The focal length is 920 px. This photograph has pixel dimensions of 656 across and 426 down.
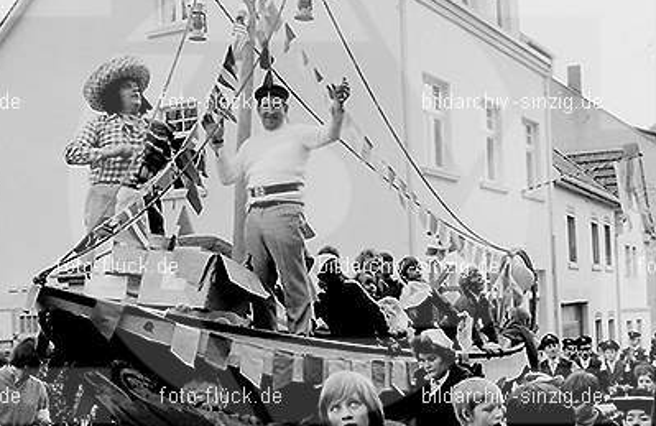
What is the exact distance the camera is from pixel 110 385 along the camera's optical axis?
4.69m

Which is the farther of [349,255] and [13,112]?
[13,112]

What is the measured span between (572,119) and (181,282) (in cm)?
290

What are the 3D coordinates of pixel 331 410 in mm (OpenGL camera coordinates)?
(12, -725, -3331)

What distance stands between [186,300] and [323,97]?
5.16 feet

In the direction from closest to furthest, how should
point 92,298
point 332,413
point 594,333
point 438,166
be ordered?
point 332,413
point 92,298
point 438,166
point 594,333

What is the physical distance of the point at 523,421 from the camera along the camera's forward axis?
3344mm

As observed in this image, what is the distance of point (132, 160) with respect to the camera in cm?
567

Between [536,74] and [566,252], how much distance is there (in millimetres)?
1172

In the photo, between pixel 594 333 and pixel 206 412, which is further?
pixel 594 333

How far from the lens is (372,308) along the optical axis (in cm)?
512

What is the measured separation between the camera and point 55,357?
4.63 m

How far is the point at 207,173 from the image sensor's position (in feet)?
17.8

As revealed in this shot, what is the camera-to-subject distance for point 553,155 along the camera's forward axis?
5921mm

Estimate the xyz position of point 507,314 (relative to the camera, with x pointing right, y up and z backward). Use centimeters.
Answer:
(115, -66, -591)

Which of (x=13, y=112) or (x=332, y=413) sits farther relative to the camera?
(x=13, y=112)

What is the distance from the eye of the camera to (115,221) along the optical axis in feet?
17.3

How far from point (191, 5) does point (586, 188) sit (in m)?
2.88

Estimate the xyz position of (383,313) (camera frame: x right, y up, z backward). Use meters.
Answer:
(0.32, -0.58, -5.24)

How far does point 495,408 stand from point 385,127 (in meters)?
2.08

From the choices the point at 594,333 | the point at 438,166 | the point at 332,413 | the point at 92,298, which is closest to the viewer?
the point at 332,413

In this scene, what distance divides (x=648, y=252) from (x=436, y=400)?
2026 millimetres

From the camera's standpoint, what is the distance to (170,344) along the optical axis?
4.31m
